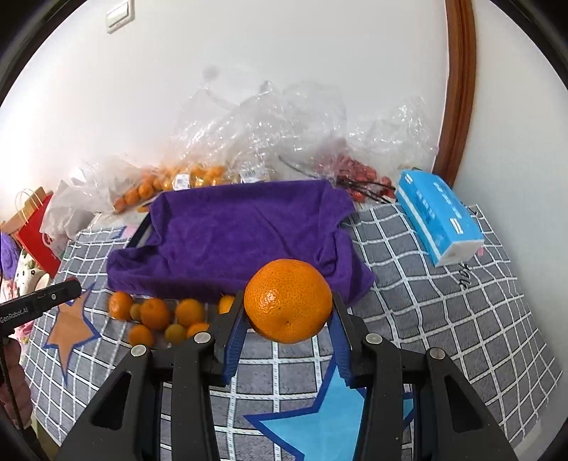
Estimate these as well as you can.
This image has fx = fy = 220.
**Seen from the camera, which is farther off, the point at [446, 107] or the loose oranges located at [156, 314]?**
The point at [446, 107].

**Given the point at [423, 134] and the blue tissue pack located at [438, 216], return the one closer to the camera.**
The blue tissue pack located at [438, 216].

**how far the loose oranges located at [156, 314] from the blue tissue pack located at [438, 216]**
37.2 centimeters.

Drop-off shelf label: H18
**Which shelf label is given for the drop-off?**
Shelf H18

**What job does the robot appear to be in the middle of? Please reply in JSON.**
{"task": "picking up and moving a round orange fruit", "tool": "black two-jaw gripper"}

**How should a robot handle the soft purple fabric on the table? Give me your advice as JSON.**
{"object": "purple cloth", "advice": ["pinch it by an edge or corner", "lift slowly so it does not drag other things along", "lay it down flat to avoid creases"]}

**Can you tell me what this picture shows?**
A black gripper is at a table with a patterned grey cloth, where there are orange fruits, a purple cloth, clear plastic bags and a blue pack.

